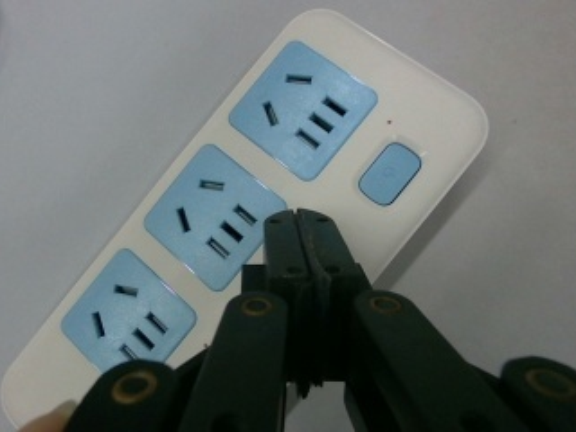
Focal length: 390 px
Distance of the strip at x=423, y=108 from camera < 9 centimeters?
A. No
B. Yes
A

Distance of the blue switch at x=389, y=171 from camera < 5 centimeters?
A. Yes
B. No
B

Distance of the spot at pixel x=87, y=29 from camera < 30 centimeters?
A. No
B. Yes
B

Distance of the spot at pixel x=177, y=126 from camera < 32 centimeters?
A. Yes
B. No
A

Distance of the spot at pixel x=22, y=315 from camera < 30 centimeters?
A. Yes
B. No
A

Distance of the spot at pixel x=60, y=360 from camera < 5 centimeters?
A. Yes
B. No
B

